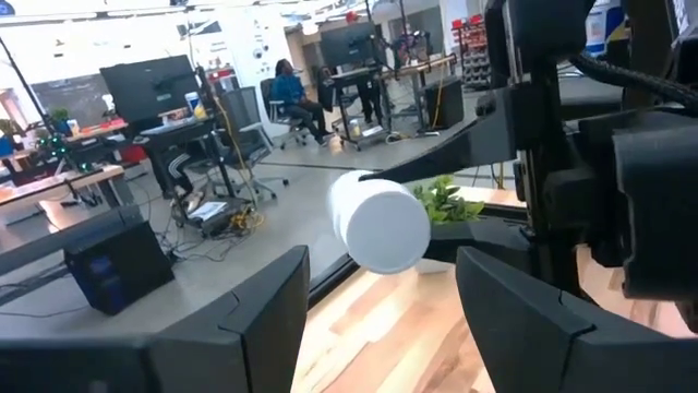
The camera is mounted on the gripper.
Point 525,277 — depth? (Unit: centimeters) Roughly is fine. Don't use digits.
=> Eight centimetres
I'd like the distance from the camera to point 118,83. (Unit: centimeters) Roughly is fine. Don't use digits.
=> Two hundred forty-four centimetres
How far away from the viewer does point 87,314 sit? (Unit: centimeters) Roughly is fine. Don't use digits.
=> Two hundred thirty-one centimetres
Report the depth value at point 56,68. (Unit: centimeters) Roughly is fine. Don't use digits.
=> Three hundred seventy-three centimetres
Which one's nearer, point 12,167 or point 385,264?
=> Point 385,264
